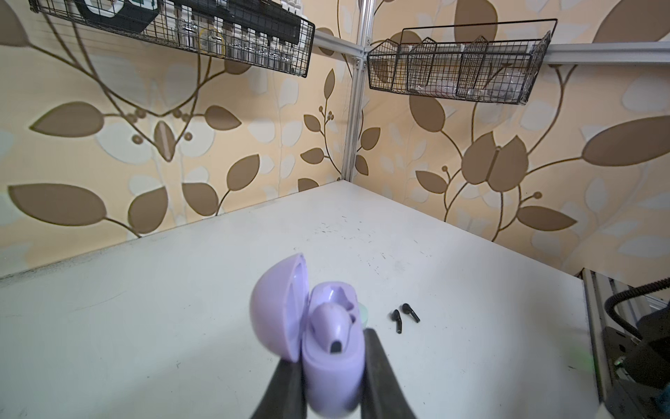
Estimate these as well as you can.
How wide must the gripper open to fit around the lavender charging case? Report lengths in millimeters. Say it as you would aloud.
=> twenty-nine millimetres
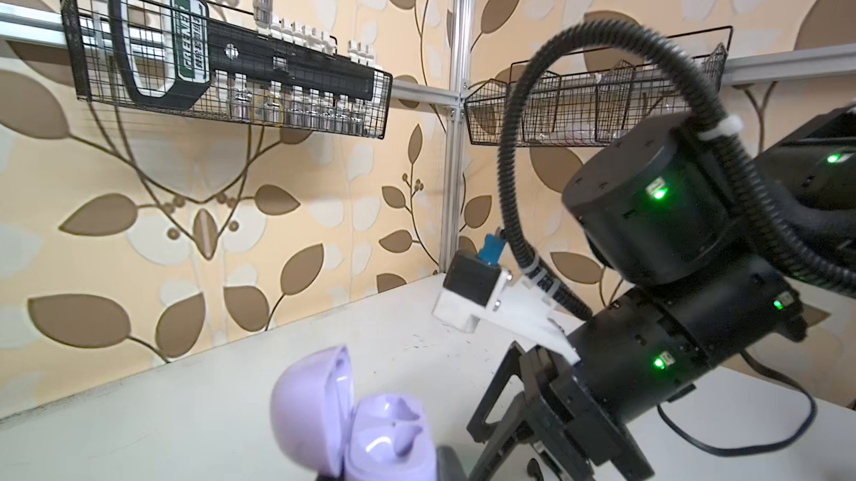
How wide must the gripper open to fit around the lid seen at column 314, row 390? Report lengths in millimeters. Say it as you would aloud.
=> twenty millimetres
